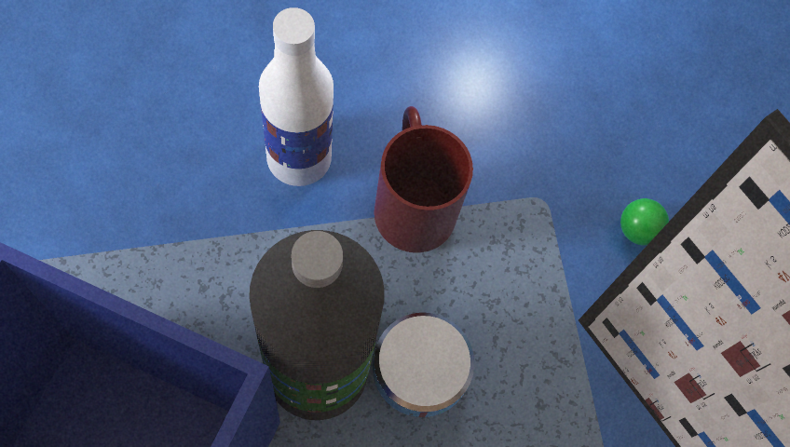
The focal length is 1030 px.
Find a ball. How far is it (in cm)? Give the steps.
Pixel: (643, 221)
Endpoints: (626, 237), (658, 203)
Size in the image = √((658 - 626)² + (237 - 203)²) = 47 px
Physical size ≈ 4.1 cm
Depth = focal length · physical size / size in the image = 1030 · 4.1 / 47 = 89.9 cm
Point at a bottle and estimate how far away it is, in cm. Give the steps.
Pixel: (317, 320)
Endpoints: (252, 310), (375, 337)
Size in the image = √((375 - 252)² + (337 - 310)²) = 126 px
Physical size ≈ 8.3 cm
Depth = focal length · physical size / size in the image = 1030 · 8.3 / 126 = 67.8 cm
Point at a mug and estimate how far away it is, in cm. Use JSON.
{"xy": [421, 181], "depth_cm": 95.2}
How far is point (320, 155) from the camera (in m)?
0.90
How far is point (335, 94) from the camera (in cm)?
98.1
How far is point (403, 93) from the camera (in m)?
0.99
